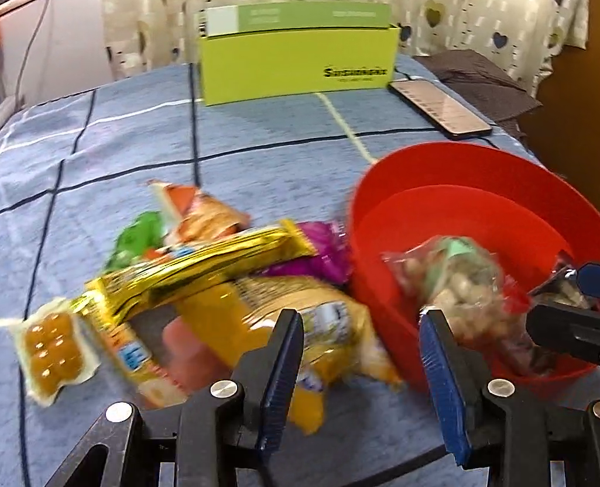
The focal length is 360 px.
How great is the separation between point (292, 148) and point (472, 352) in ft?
1.014

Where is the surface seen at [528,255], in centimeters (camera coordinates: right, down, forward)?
(19.2, 1.2, 26.2)

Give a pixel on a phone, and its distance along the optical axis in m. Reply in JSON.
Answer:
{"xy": [440, 109], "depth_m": 0.420}

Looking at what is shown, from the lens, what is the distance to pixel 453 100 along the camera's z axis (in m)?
0.441

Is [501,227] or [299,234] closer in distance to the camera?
[299,234]

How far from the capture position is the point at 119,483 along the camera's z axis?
0.165 feet

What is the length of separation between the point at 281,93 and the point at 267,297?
353 mm

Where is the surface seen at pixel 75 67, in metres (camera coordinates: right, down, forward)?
(-0.526, -0.379, 0.626)

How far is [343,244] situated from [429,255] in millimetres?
60

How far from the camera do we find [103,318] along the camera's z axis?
0.154 metres

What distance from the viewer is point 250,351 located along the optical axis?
98 mm

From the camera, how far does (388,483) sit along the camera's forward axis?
0.157 metres

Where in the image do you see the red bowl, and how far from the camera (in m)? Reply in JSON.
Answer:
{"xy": [484, 187], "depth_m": 0.302}

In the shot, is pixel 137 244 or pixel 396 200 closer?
pixel 137 244

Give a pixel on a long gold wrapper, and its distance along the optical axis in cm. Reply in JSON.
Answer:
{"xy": [203, 269], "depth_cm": 18.6}

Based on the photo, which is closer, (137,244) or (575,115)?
(137,244)

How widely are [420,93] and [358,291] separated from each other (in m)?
0.368

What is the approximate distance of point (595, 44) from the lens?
24.32 inches

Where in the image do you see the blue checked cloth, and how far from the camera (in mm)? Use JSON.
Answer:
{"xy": [68, 164], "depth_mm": 347}

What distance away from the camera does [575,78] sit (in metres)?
0.727

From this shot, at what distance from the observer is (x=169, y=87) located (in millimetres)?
479

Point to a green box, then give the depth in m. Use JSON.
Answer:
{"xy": [297, 62], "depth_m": 0.423}
